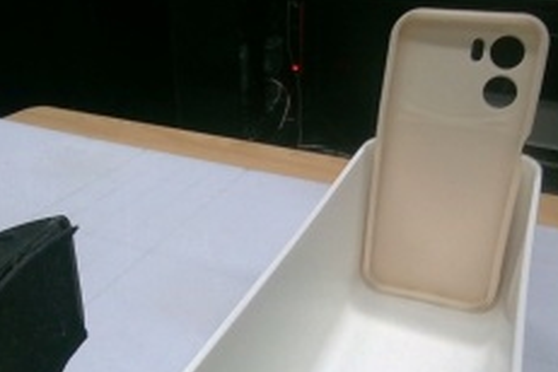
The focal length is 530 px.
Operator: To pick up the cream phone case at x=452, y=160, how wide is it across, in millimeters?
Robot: 83 millimeters
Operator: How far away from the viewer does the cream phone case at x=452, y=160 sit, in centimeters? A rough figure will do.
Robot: 31 centimeters
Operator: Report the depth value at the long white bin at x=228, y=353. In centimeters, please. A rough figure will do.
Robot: 18 centimeters
